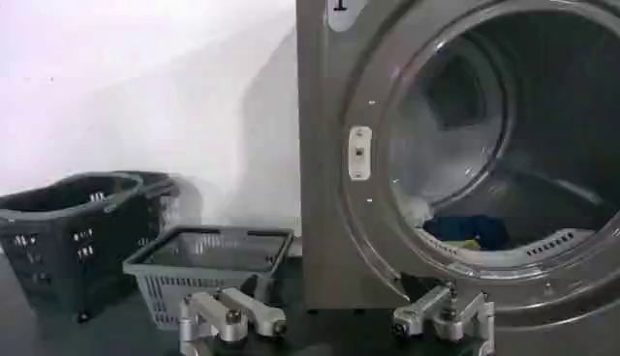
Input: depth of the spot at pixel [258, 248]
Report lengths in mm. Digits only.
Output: 123
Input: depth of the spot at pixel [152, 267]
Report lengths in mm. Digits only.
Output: 96
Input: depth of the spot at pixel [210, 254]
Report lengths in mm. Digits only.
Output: 125
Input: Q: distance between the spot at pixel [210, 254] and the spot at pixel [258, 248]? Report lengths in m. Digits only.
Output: 0.019
